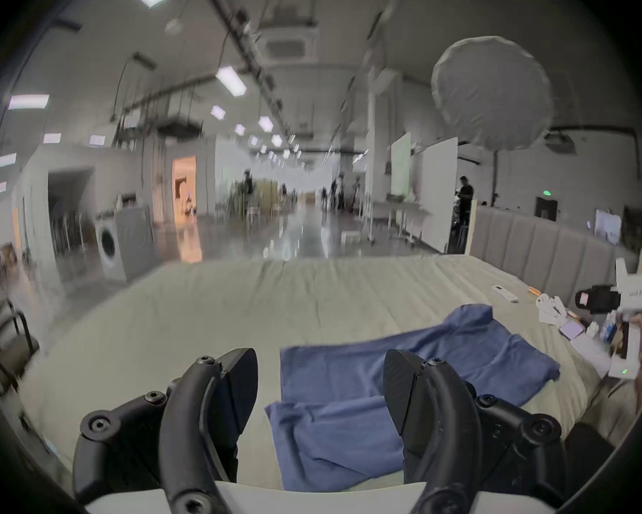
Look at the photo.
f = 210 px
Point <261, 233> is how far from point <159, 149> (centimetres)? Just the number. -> 572.7
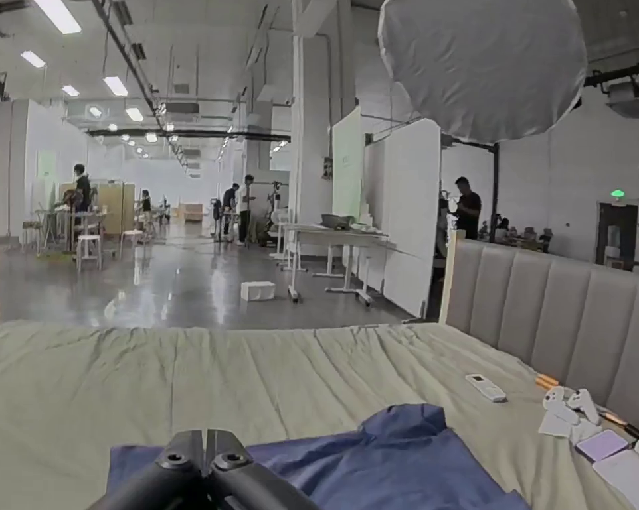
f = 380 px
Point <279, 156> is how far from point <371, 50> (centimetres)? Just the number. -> 301.6
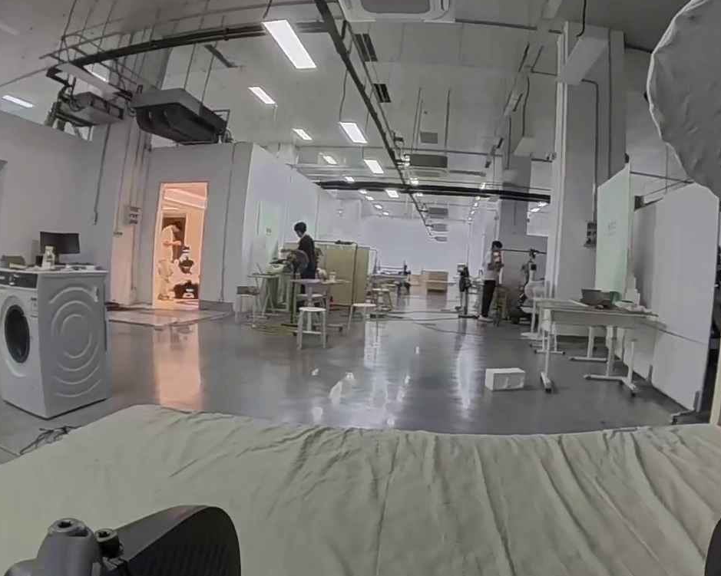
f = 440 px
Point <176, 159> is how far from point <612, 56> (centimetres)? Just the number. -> 771.1
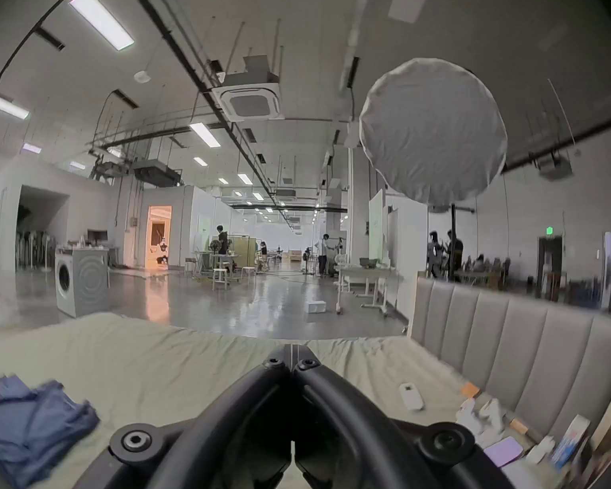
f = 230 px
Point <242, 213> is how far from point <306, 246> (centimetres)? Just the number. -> 264.0
